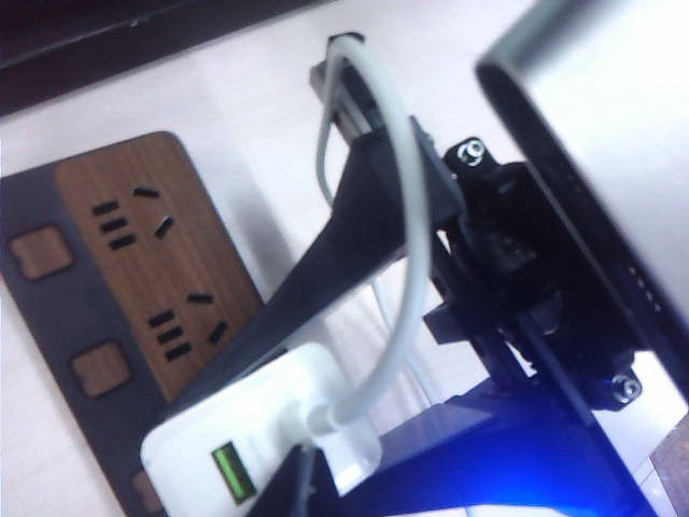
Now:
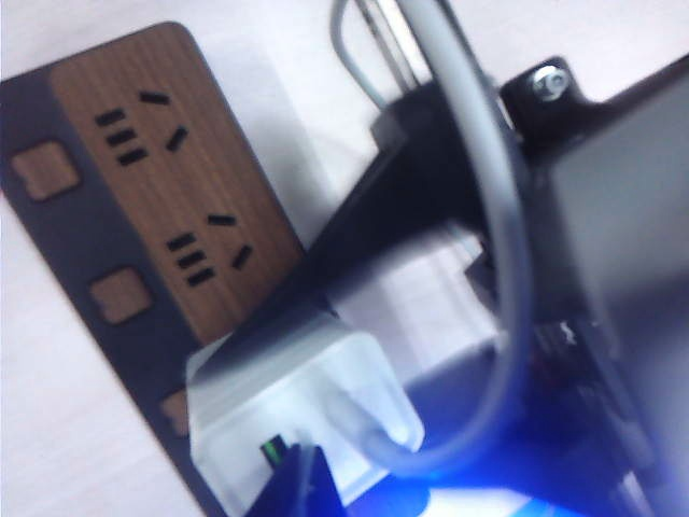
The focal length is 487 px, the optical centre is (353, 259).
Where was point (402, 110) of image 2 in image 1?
moved
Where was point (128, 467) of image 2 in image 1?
out of view
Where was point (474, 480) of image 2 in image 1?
moved
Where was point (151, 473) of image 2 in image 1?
out of view
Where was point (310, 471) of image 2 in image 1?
on the gripper
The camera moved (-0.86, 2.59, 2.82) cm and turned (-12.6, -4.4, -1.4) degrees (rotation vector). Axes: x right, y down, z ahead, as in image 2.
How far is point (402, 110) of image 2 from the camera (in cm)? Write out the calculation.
Match in image 1: it moved, so can't triangulate
Depth by eye ≈ 7.9 cm
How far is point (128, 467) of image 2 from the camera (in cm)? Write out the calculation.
Match in image 1: out of view, so can't triangulate
Depth by eye ≈ 17.5 cm
